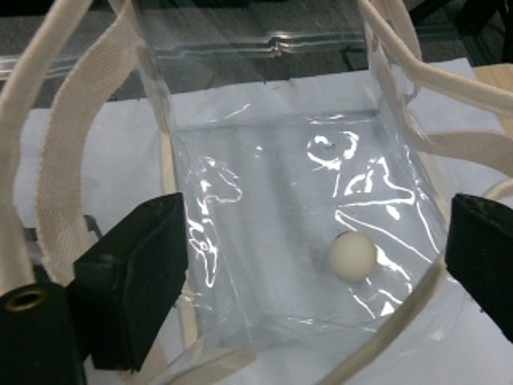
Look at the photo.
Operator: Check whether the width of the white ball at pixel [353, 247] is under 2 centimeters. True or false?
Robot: False.
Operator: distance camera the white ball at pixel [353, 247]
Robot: Estimated at 28.1 centimeters.
